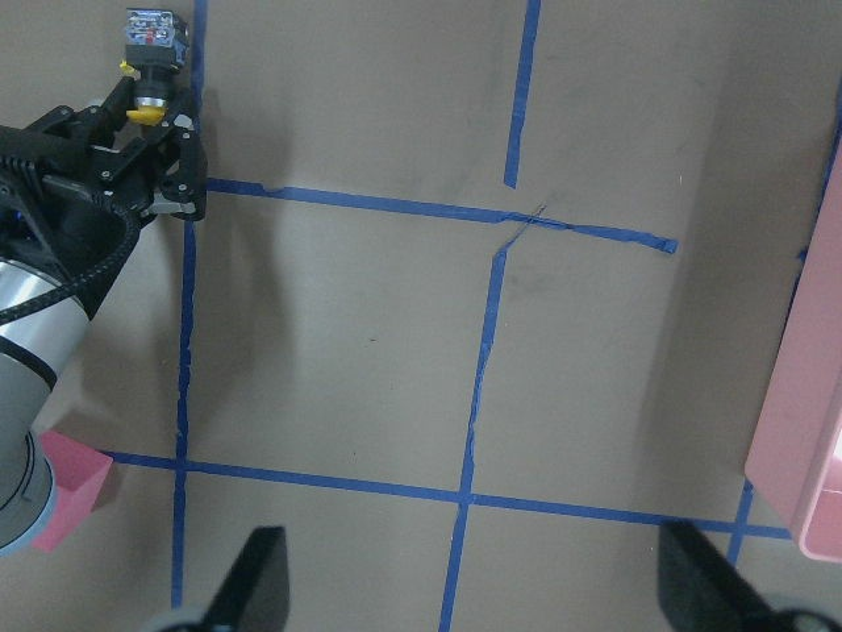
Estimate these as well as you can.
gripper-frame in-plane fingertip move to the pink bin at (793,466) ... Right: 24.7 centimeters, then down: 7.5 centimeters
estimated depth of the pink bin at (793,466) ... 43.0 centimeters
